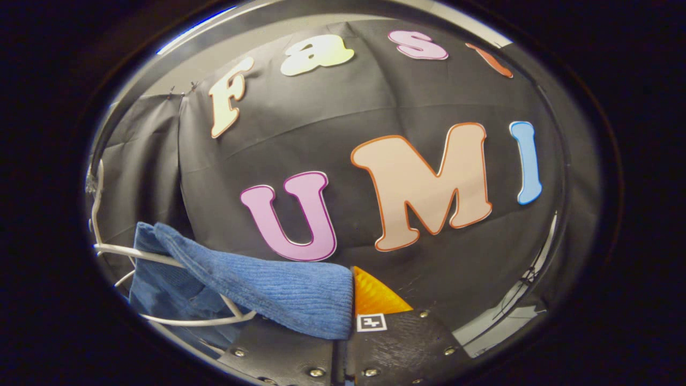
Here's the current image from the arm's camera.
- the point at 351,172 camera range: 39.7 centimeters
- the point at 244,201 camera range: 47.1 centimeters
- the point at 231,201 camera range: 48.1 centimeters
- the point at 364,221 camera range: 41.8 centimeters
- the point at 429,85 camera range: 33.2 centimeters
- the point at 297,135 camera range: 40.3 centimeters
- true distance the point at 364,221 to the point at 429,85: 45.9 centimeters
